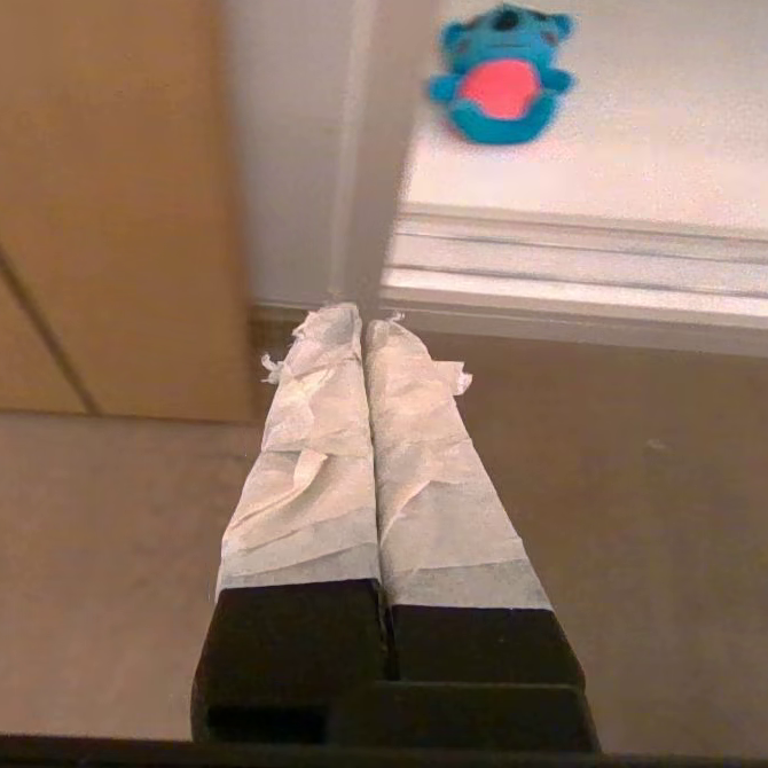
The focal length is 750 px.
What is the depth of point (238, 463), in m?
0.73
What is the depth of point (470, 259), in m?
0.75
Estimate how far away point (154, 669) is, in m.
0.65
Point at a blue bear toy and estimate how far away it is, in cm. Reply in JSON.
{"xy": [504, 84], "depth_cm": 74.7}
